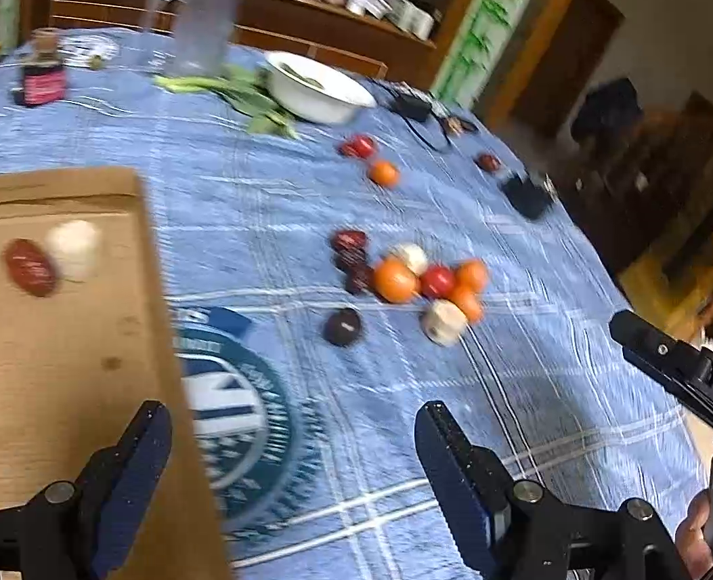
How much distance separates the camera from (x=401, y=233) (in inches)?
15.44

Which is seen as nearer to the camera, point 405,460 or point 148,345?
point 148,345

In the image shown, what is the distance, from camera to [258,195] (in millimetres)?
357

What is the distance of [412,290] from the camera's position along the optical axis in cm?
32.2

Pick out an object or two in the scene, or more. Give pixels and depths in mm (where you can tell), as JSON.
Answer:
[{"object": "white bowl", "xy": [318, 85]}, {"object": "orange", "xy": [382, 172], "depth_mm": 451}, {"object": "shallow cardboard tray", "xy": [26, 394], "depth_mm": 164}]

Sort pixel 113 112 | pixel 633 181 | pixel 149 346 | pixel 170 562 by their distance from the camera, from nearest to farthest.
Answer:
pixel 170 562
pixel 149 346
pixel 113 112
pixel 633 181

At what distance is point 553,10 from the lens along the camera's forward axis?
0.893m

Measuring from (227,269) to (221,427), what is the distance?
0.122m

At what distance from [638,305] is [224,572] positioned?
2.537 metres

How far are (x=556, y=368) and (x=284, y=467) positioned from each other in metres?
0.285

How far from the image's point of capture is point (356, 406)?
0.838 ft

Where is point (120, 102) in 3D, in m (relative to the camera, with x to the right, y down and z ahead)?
(-0.260, -0.217, 0.381)

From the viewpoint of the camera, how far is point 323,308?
0.987 feet

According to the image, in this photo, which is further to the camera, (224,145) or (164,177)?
(224,145)

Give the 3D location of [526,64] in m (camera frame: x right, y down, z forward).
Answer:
(0.526, -0.656, 1.028)

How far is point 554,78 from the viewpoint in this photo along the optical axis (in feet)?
13.081

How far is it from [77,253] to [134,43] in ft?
1.640

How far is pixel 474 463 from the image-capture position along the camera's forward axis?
8.4 cm
